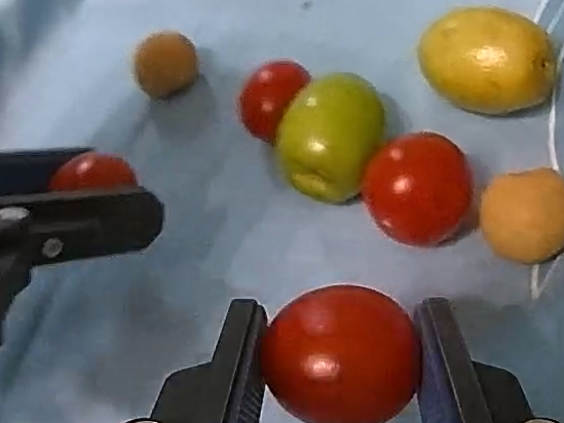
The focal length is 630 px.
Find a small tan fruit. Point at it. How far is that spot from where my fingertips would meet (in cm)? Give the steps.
Where the fingertips would meet: pixel (345, 328), depth ≈ 12.9 cm
Small tan fruit: pixel (528, 212), depth ≈ 15.8 cm
Ahead = object depth − fingertip depth = 15.8 − 12.9 = 2.9 cm
Right of the fingertips ≈ 4.8 cm
Down from the fingertips ≈ -2.2 cm
Straight-line distance = √(ahead² + right² + down²) = √(2.9² + 4.8² + (-2.2)²) = 6.0 cm
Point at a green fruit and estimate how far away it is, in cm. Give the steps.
Pixel: (329, 132)
Edge pixels: (302, 191), (357, 76)
Span in pixels = √((357 − 302)² + (191 − 76)²) = 127 px
Actual span ≈ 3.9 cm
Depth = focal length × actual span / span in pixels = 630 × 3.9 / 127 = 19.3 cm
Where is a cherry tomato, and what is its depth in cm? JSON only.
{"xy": [340, 350], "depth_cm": 10.1}
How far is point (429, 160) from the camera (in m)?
0.170
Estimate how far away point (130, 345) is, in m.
0.181
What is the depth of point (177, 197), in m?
0.215
